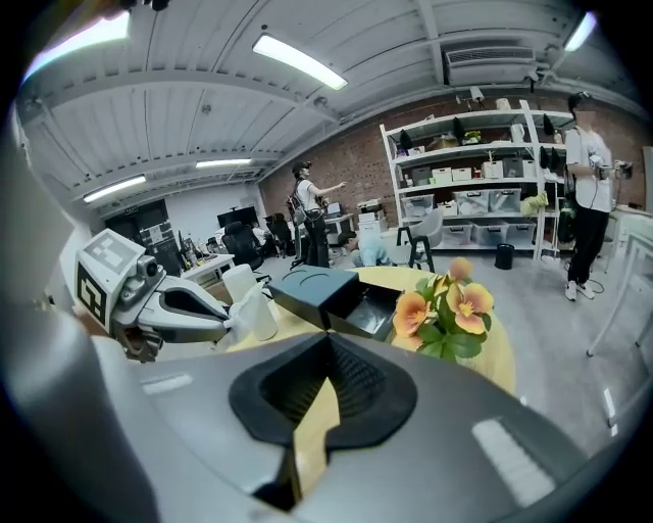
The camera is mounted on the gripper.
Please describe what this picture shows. The picture shows a wide-angle view from a gripper facing a yellow table with orange flowers and a dark open box, in a workshop-like room with people, another gripper device at the left and white storage shelves against a brick wall.
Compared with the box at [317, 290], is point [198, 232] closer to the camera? nope
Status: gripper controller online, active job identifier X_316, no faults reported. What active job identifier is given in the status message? The active job identifier is X_316.
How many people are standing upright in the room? Two people are standing upright in the room.
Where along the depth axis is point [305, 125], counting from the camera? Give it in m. 2.72
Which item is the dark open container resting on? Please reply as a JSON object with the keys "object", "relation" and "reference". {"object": "dark open container", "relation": "on", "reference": "yellow table"}
